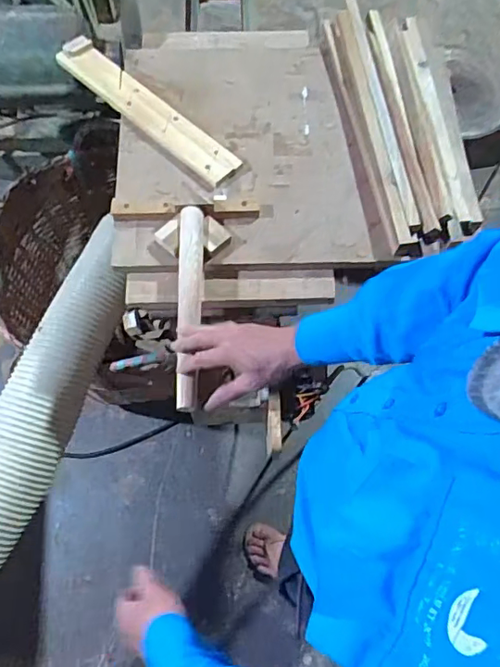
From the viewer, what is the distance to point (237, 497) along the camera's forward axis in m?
1.555

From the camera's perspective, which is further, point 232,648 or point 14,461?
point 232,648

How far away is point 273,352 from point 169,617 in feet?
1.120

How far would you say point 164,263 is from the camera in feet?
2.909

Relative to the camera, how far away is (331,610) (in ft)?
0.978

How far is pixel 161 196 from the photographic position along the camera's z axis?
0.912 m

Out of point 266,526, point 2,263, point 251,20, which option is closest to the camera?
point 2,263

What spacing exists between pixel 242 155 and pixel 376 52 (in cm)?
32.7

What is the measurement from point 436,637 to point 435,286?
0.373m

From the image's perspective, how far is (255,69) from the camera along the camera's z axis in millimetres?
1051

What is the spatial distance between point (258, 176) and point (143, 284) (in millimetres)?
280

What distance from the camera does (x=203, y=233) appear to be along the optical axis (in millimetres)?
871

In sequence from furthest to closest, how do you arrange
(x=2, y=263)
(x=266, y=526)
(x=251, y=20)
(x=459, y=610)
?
(x=251, y=20) → (x=266, y=526) → (x=2, y=263) → (x=459, y=610)

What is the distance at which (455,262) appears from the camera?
0.541 meters

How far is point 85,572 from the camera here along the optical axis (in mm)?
1501

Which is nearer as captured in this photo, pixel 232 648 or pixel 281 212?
pixel 281 212

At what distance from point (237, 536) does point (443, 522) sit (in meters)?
1.331

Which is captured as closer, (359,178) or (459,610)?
(459,610)

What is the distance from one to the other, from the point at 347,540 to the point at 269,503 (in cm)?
130.6

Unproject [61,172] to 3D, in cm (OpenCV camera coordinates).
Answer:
(-50.6, -43.1, 145.6)

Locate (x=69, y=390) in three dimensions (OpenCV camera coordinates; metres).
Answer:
(-0.344, 0.109, 1.030)

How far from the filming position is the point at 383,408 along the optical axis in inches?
17.33

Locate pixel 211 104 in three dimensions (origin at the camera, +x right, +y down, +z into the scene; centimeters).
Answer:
(-7.1, -42.6, 100.7)
